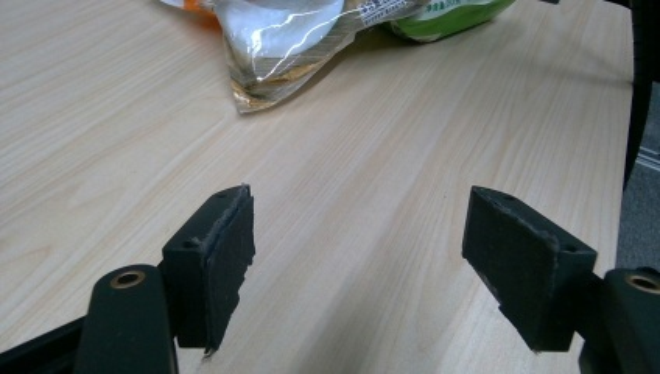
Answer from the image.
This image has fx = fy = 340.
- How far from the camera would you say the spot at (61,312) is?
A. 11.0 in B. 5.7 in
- B. 5.7 in
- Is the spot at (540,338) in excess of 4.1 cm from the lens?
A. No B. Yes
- B. Yes
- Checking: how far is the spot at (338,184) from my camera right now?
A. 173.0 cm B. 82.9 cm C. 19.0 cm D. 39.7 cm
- C. 19.0 cm
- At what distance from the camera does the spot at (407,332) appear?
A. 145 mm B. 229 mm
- A. 145 mm
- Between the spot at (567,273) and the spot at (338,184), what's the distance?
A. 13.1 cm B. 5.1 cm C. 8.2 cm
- A. 13.1 cm
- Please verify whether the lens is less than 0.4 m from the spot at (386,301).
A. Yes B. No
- A. Yes
